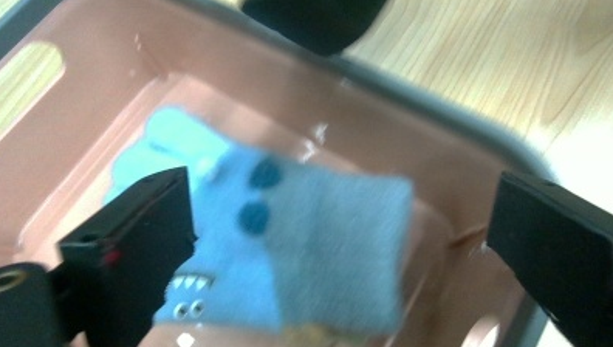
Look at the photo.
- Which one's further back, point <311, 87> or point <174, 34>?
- point <174, 34>
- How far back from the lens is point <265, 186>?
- 14.0 cm
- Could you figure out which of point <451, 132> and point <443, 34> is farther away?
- point <443, 34>
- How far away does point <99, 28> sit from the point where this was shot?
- 20.7 cm
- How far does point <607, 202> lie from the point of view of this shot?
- 18.5 cm
